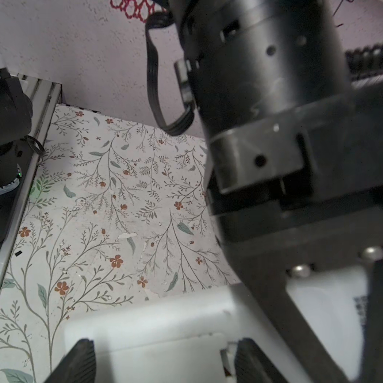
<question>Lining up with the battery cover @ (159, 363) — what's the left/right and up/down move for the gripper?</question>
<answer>0.2 cm left, 0.8 cm down.</answer>
